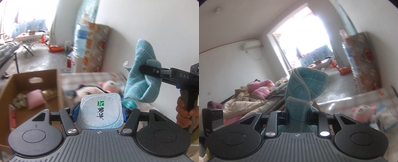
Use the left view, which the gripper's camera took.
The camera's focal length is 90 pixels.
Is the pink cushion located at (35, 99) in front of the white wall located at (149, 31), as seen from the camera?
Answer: Yep.
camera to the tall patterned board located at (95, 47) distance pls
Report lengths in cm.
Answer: ~84.2cm.
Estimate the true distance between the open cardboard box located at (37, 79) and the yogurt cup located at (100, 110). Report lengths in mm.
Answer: ~454mm.
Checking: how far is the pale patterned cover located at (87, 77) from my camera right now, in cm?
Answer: ~62.6cm.
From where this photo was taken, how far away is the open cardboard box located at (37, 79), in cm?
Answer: ~42.0cm.
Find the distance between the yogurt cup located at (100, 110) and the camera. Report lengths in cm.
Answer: ~12.0cm.
